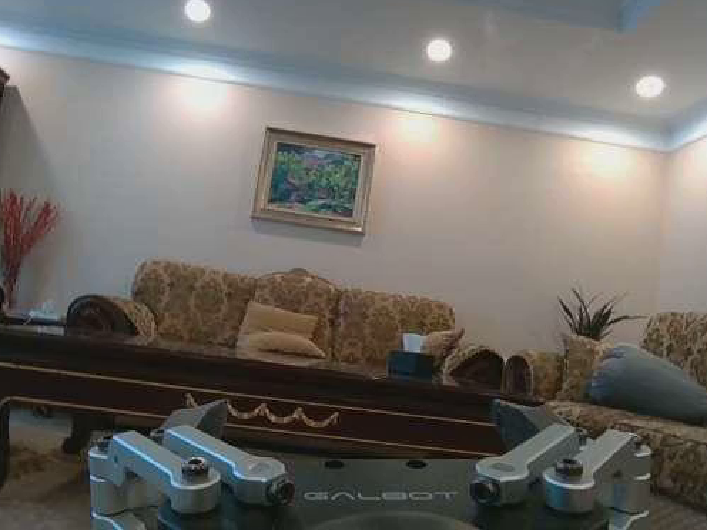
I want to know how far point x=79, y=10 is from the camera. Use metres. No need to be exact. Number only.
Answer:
3.66
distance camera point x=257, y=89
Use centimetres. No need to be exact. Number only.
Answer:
398
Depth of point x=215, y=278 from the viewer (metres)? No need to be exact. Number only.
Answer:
3.50
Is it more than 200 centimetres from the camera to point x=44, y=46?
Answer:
yes
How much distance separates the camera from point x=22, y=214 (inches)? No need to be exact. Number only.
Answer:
139
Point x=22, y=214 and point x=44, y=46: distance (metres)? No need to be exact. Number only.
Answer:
1.24
